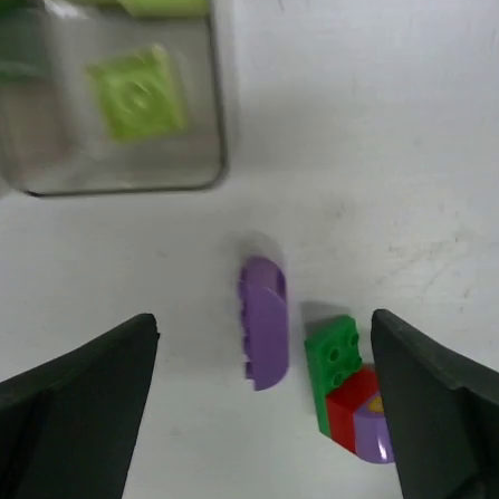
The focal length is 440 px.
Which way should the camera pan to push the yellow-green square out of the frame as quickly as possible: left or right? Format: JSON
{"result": "right"}

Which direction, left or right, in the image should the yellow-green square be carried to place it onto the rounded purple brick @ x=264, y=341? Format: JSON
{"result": "right"}

